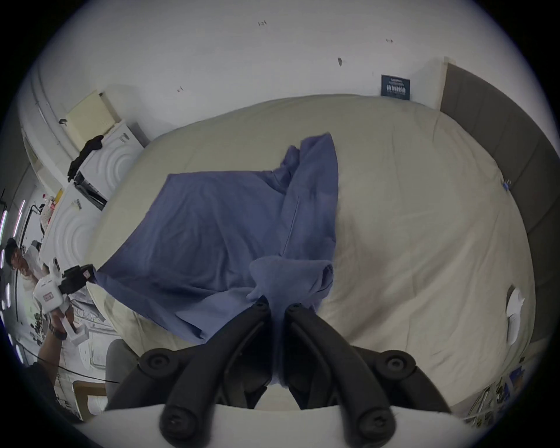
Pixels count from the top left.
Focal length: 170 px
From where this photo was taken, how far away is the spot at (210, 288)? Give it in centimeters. 26.3 cm
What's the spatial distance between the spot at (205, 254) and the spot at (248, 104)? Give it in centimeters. 92.6 cm
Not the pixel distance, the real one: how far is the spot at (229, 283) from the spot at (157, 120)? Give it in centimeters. 146.1 cm
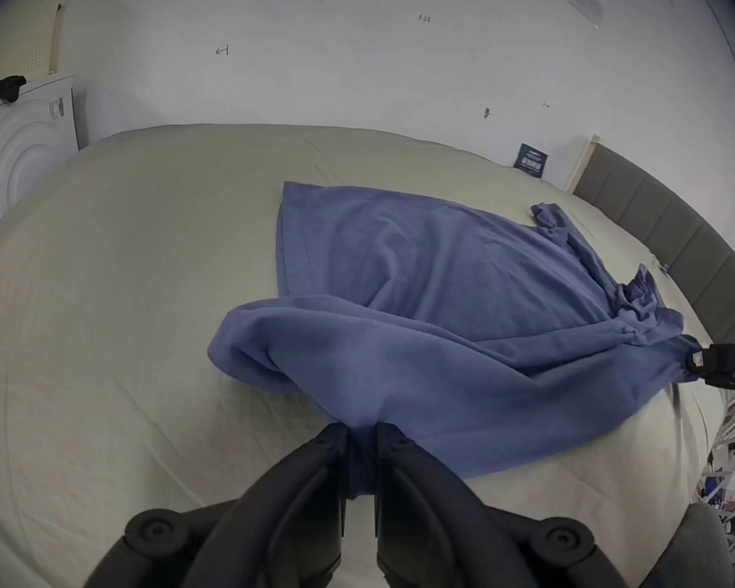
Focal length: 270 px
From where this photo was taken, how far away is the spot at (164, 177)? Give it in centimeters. 32.4 cm
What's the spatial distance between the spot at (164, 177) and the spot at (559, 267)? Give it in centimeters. 60.3 cm
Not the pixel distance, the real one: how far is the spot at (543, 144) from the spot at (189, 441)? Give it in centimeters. 144.8 cm
